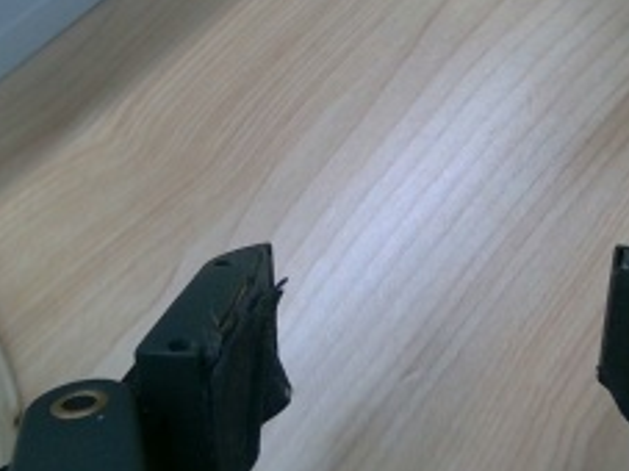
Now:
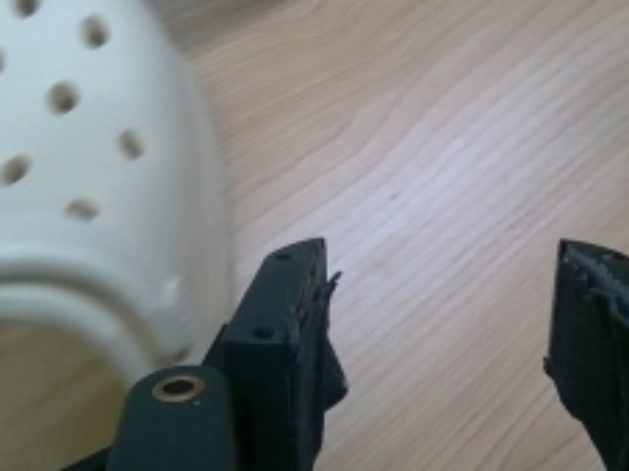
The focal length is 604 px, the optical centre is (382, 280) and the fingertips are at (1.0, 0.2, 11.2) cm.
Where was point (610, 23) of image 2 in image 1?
[499, 52]
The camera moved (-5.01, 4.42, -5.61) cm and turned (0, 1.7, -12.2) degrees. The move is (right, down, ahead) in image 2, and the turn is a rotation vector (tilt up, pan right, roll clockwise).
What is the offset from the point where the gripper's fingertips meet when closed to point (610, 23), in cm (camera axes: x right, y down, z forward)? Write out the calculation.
Same point in image 1: (499, 52)
Lens distortion: small
Without the rotation = (499, 52) rotated by (0, -1.7, 12.2) degrees = (526, 81)
Shift in x = 526 − 610 = -84 px
Pixels from centre = 526 − 382 = 144 px
Depth = (focal length × move right − pixels from centre × move ahead) / shift = (604 × (-5.01) − 144 × (-5.61)) / (-84) = (-3026.04 − (-807.84)) / (-84) = -2218.2 / (-84) = 26.4 cm
Right of the camera ≈ 10.1 cm
Down from the camera ≈ -11.3 cm
Offset = (right, down, depth) − fingertips = (10.1, -11.3, 26.4) − (1.0, 0.2, 11.2) = (9.1, -11.5, 15.2) cm
Between the fingers? no
